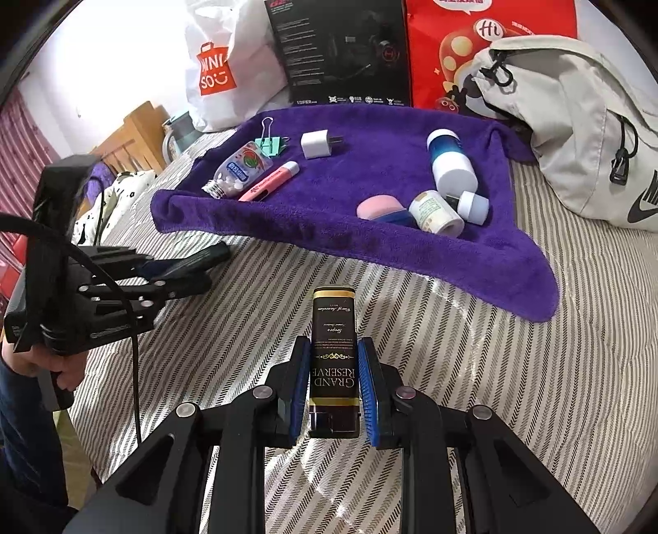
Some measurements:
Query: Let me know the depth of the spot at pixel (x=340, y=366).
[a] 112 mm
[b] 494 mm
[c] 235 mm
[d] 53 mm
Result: a
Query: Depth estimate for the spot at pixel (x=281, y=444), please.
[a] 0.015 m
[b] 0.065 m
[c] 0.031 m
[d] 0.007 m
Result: b
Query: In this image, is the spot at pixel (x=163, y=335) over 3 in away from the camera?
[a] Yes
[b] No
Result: a
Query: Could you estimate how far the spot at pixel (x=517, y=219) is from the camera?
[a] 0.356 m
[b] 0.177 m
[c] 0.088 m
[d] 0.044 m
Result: b
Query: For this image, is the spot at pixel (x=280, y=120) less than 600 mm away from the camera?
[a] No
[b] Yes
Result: b
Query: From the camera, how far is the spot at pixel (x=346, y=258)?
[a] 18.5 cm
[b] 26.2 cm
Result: a
